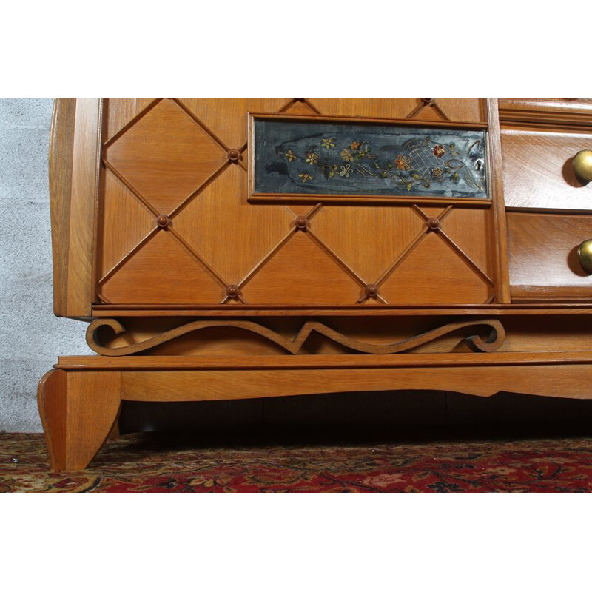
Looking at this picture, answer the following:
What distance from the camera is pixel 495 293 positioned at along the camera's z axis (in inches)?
37.2

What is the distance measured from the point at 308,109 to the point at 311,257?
0.30 metres

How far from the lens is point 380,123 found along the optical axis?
966mm

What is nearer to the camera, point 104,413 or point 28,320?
point 104,413

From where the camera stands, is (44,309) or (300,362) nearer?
(300,362)

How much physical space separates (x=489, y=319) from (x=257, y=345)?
1.48 ft

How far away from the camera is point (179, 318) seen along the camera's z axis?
0.91m

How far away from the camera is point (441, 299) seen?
938 millimetres

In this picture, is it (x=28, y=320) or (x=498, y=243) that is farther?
(x=28, y=320)

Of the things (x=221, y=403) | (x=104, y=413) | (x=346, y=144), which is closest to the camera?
(x=104, y=413)

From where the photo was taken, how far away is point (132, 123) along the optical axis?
3.02ft

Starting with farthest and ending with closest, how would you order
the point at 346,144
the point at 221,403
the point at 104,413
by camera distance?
the point at 221,403 > the point at 346,144 > the point at 104,413

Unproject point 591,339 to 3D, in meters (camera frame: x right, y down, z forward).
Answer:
(0.63, 0.09, 1.02)

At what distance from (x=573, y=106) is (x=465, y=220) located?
38 centimetres

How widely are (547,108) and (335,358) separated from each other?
2.37 feet

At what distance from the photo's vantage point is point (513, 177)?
1044mm

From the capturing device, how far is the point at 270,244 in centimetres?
92

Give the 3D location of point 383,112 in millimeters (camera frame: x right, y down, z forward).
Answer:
(177, -369, 974)

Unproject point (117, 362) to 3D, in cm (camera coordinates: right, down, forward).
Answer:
(-30, 11, 82)

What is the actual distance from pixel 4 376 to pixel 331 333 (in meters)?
0.95

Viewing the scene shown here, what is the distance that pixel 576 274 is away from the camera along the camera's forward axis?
103 cm

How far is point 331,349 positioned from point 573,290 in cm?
53

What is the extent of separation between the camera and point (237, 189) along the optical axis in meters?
0.93
